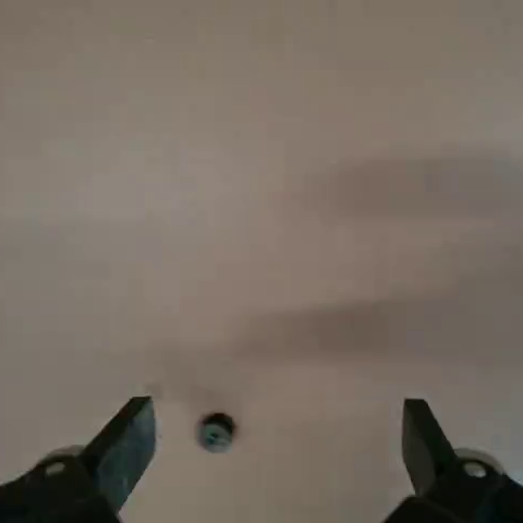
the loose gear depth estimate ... 25.7 cm
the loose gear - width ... 2.2 cm
